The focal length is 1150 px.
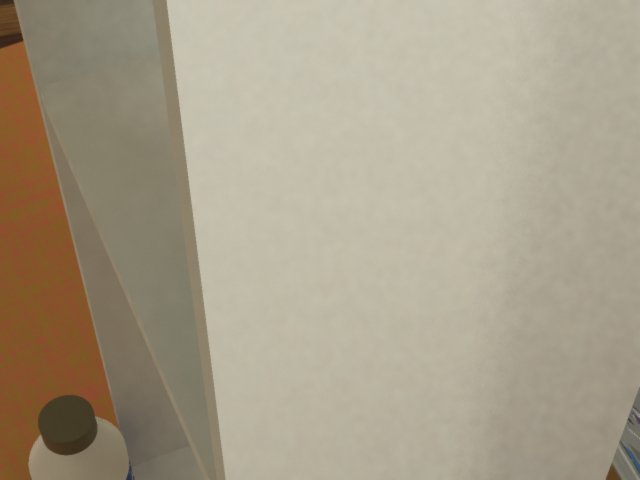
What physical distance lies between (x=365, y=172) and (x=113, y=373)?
0.427 m

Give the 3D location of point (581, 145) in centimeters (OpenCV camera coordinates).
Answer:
(6.5, -2.4, 28.6)

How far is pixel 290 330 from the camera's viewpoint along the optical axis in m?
0.289

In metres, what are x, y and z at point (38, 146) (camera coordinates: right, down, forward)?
(-0.230, -0.077, 0.940)

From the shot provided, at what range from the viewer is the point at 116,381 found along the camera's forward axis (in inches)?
26.03

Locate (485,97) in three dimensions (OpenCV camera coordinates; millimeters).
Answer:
(37, -32, 257)

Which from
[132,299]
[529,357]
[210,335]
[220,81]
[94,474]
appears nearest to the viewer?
[220,81]

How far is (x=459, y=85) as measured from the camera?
0.823 ft

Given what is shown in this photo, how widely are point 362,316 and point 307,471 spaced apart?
69 mm

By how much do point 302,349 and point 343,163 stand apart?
0.064 metres

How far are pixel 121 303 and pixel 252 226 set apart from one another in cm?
37.3

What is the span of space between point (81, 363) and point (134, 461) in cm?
10.0

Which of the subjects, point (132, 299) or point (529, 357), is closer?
point (529, 357)

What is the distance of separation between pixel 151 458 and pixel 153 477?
1.3 centimetres

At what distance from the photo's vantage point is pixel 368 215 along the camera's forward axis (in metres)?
0.269

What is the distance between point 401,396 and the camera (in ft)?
1.103

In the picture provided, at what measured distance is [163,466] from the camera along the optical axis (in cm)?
73.1

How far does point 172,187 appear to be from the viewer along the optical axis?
0.453 metres

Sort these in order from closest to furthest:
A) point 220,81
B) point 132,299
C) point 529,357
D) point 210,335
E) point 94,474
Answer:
point 220,81
point 210,335
point 529,357
point 132,299
point 94,474

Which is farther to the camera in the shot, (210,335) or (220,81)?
(210,335)

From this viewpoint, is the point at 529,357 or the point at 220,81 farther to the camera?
the point at 529,357

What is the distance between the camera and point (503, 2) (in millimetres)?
238

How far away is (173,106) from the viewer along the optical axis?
0.227 meters
